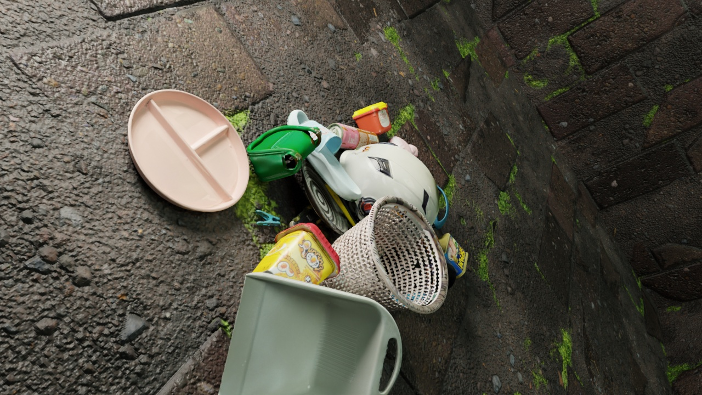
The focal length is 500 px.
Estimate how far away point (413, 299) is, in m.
1.190
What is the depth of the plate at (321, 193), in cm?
104.6
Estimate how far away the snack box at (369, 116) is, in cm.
132.9
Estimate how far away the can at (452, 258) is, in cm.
135.5
